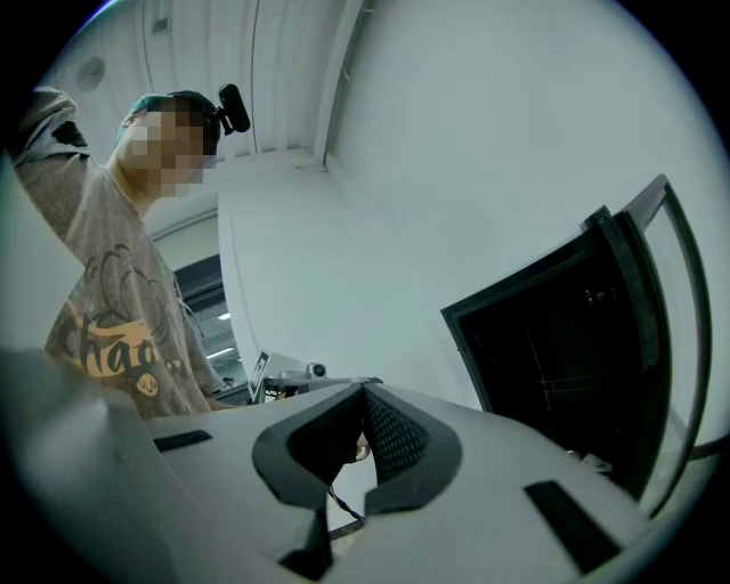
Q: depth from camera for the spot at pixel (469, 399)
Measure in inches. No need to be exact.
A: Somewhere near 32 in.
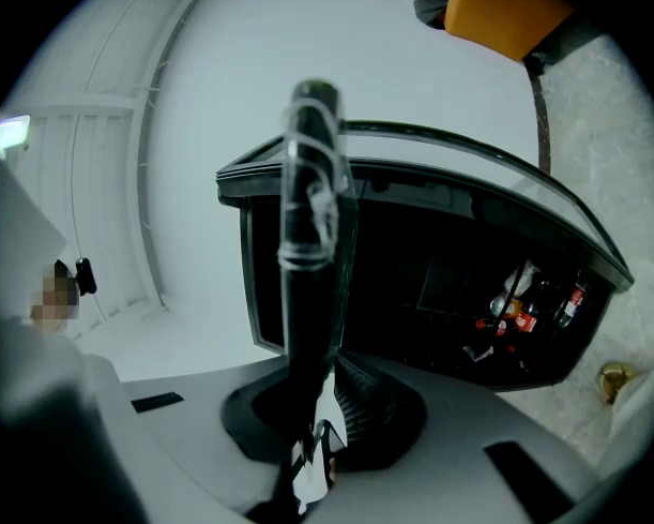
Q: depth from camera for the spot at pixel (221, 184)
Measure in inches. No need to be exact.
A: Somewhere near 9 in.
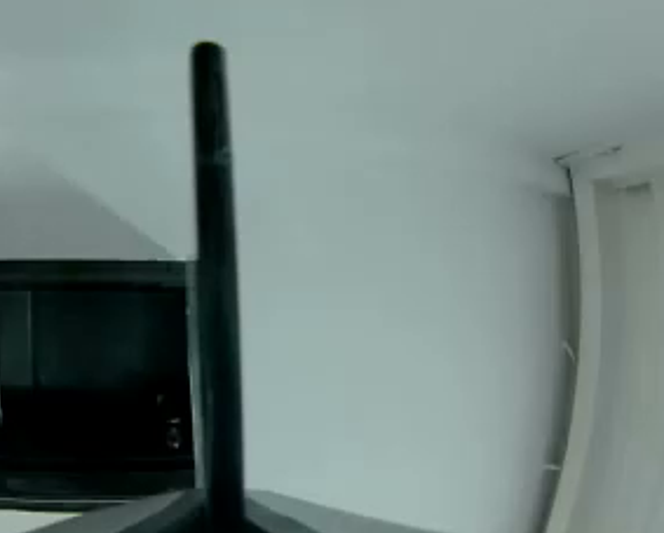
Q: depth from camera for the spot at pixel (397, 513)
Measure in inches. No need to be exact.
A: Somewhere near 43 in.
